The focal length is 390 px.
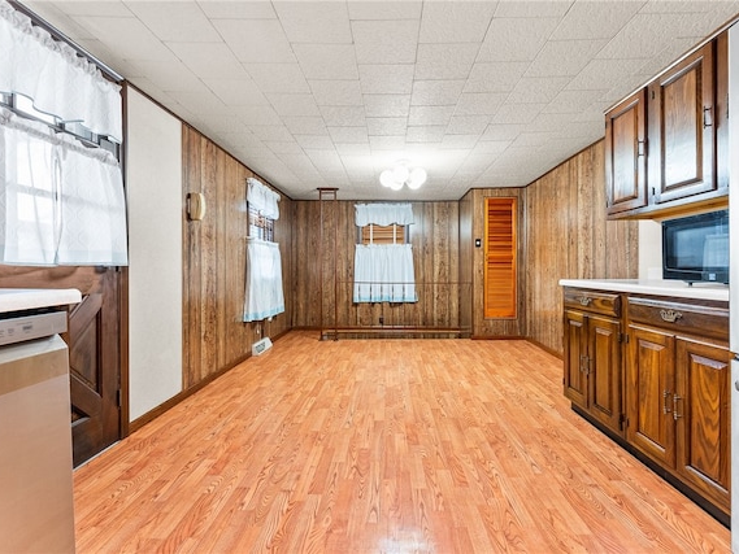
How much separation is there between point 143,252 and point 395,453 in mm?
2142

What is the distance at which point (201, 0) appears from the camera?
1.79m

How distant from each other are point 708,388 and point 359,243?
5.74 metres

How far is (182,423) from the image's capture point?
8.94 ft

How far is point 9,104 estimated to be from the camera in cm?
184

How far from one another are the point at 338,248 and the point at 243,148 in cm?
322

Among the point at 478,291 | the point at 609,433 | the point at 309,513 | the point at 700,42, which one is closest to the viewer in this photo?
the point at 309,513

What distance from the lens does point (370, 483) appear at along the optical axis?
6.27ft

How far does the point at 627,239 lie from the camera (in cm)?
332

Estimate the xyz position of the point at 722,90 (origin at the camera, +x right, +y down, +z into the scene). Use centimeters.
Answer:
(161, -85, 172)

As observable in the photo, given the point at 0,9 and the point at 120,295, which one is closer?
the point at 0,9

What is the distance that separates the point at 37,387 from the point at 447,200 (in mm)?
6544

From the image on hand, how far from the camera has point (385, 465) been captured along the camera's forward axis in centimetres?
208

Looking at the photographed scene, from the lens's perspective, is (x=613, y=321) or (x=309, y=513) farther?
(x=613, y=321)

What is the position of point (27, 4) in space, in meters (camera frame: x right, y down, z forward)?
(-1.58, -1.27, 1.84)

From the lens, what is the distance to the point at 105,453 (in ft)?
7.50

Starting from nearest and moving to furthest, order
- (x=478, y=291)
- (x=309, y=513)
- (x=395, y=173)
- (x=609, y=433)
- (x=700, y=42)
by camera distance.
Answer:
(x=309, y=513), (x=700, y=42), (x=609, y=433), (x=395, y=173), (x=478, y=291)

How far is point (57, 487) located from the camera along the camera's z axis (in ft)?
3.06

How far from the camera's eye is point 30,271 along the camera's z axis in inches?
75.1

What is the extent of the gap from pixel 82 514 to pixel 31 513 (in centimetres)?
110

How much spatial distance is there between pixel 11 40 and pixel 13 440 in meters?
1.86

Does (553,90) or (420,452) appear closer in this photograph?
(420,452)

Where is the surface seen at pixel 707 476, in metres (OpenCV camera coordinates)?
(1.41, 0.84, 1.58)
